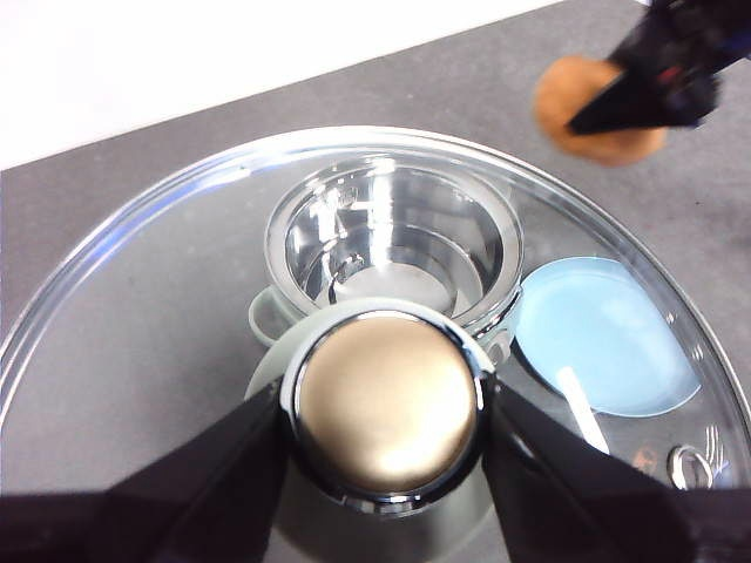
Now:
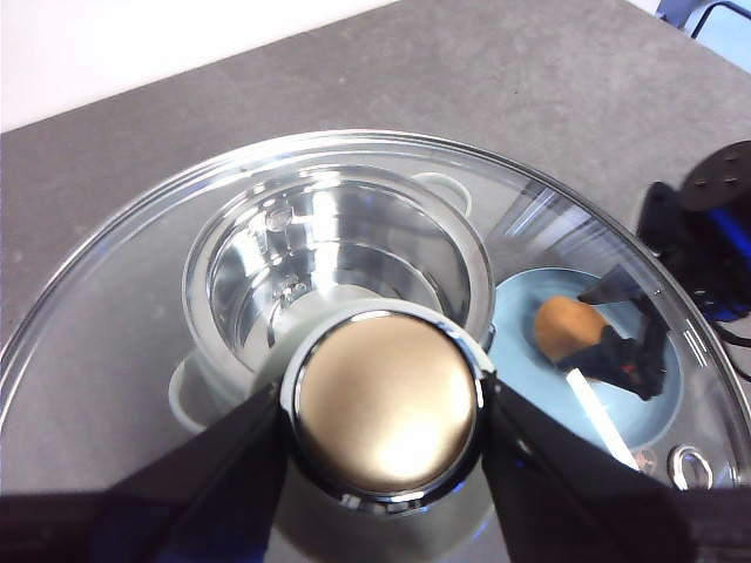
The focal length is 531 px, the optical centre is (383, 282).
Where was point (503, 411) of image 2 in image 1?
on the gripper
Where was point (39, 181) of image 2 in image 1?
[154, 169]
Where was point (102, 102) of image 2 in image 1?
[208, 110]
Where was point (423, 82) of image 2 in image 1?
[483, 98]
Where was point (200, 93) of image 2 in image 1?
[288, 105]
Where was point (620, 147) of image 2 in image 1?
[669, 157]
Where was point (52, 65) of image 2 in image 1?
[171, 76]
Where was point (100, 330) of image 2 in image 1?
[195, 285]
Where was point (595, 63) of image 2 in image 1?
hidden
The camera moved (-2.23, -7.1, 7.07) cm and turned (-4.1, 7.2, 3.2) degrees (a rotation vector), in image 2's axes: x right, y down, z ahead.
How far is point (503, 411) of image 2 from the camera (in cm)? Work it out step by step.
In image 1: it moves with the camera, so can't triangulate
Estimated depth ≈ 10.7 cm
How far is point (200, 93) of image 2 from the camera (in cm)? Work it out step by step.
In image 1: (288, 105)
Lens distortion: small
Corrected for the turn = (288, 105) rotated by (4.1, -7.2, -3.2) degrees = (202, 63)
Disparity in y = 63 - 93 = -30 px
Pixels from centre = 63 - 282 = -219 px
Depth = (focal length · move down - pixels from centre · move ahead) / disparity = (531 · (-7.1) - (-219) · 7.07) / (-30) = (-3770.1 - (-1548.33)) / (-30) = -2221.77 / (-30) = 74.1 cm
